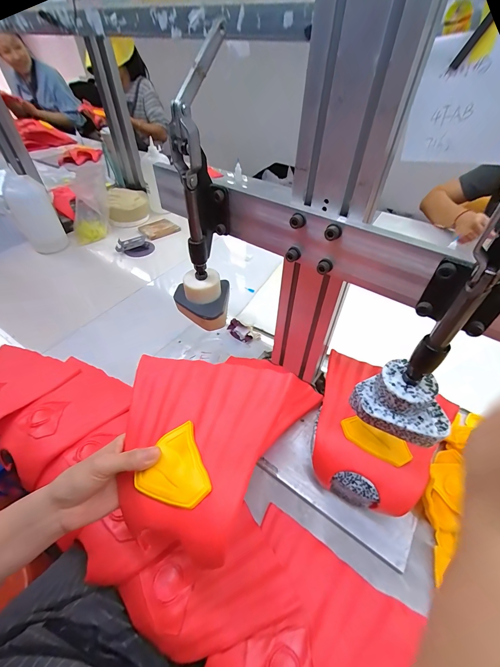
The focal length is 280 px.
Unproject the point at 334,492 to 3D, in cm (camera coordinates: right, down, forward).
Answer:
(11.9, 22.4, 39.7)

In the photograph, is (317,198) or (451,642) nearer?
(451,642)

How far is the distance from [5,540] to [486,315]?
47.3cm

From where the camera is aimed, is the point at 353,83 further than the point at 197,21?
No

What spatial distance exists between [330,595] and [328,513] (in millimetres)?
83

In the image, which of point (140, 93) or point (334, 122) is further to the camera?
point (140, 93)

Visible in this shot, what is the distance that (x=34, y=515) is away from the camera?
0.268m

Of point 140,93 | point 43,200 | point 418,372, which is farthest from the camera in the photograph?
point 140,93

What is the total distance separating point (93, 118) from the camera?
1527 millimetres

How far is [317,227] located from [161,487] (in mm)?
298

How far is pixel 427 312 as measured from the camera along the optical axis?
0.835 feet

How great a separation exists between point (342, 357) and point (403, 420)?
0.188m

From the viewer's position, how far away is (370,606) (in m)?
0.312

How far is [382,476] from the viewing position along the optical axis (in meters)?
0.337

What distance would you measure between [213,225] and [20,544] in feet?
1.270

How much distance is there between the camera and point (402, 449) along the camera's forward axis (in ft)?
1.126

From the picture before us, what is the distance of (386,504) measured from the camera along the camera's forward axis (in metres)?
0.337

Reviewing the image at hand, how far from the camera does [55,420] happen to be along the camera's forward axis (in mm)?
434

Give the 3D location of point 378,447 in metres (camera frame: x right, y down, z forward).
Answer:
(0.160, 0.142, 0.351)

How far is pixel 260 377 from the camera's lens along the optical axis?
12.15 inches

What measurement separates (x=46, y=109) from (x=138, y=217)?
1.830 meters

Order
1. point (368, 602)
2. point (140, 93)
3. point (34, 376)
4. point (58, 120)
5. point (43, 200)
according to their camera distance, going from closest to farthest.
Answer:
point (368, 602) → point (34, 376) → point (43, 200) → point (140, 93) → point (58, 120)

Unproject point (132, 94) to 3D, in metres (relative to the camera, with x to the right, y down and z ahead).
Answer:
(-0.671, -1.371, 1.614)
